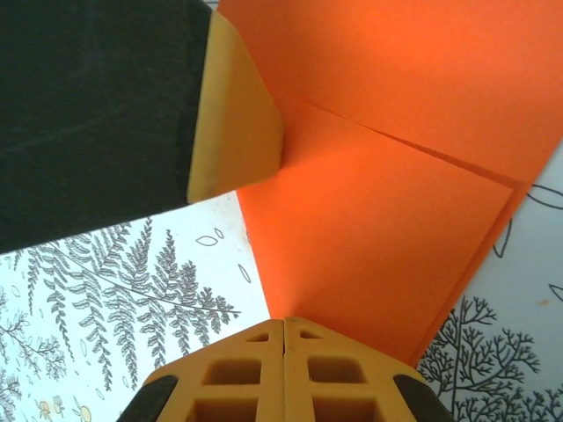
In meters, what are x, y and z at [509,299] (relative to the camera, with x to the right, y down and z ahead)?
(0.048, 0.019, 0.073)

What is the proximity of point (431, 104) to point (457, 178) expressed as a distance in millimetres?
18

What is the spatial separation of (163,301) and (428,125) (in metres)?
0.108

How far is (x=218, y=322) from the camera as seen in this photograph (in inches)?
4.59

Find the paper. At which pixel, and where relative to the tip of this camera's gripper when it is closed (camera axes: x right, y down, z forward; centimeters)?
[396, 176], offset (2.7, -4.2, -1.1)

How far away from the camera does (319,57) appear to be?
0.091 meters

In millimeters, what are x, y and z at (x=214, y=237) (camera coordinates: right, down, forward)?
(-23, 9, 115)

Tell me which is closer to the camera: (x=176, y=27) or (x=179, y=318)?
(x=176, y=27)

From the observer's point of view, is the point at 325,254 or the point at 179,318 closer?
the point at 325,254

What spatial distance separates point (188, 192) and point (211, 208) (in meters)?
0.053

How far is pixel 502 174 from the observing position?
0.072 meters

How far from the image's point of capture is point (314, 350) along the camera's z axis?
73 mm

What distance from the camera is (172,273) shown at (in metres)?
0.126

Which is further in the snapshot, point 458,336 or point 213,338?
point 213,338

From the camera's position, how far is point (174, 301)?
127 mm

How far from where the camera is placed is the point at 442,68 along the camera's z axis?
0.076m

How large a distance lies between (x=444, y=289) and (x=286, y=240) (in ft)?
0.140

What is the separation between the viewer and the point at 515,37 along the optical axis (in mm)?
69
